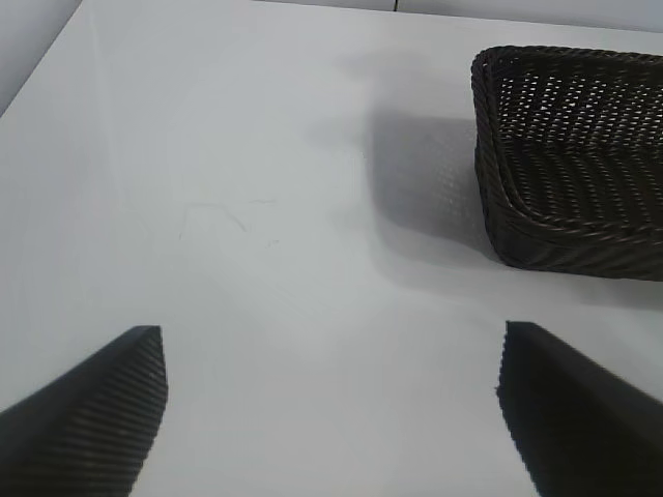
Prompt: How much extra distance from the camera does the spot at 146,109 have compared with the spot at 479,432?
A. 17.2 cm
B. 8.4 cm
Response: A.

Prompt: The spot at 530,217 further away than the spot at 347,84?
A. Yes
B. No
Response: B.

Prompt: The spot at 472,373 — depth?
A. 74.2 cm
B. 37.5 cm
C. 18.9 cm
D. 9.6 cm
Response: B.

